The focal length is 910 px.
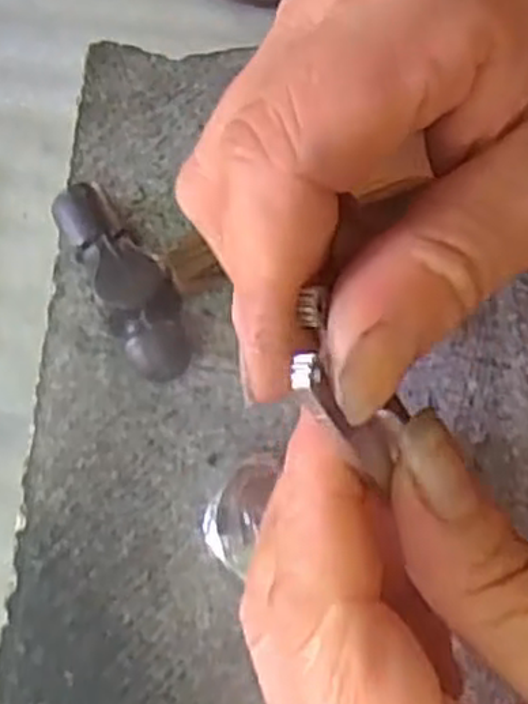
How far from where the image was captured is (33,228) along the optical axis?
34.1 centimetres

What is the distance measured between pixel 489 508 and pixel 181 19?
0.277 metres

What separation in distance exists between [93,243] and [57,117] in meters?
0.119

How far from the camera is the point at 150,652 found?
0.810 feet

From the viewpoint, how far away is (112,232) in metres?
0.264

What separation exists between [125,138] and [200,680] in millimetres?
164

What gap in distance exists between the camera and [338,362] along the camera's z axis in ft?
0.478

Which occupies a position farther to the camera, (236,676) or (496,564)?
(236,676)

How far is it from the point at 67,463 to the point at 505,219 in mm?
152

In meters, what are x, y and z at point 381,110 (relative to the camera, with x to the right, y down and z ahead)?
(0.018, -0.036, 0.136)

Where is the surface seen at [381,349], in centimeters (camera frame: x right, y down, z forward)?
(1.8, -0.1, 14.6)

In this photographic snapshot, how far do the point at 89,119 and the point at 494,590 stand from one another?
0.202 meters

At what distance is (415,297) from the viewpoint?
5.82 inches

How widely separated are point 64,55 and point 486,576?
0.942 feet

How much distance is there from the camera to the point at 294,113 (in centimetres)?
13.6

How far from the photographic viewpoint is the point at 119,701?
24.2 centimetres

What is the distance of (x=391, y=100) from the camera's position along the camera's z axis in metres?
0.136

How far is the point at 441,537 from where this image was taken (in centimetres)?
16.7

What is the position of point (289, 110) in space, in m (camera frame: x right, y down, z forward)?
(0.004, -0.037, 0.136)
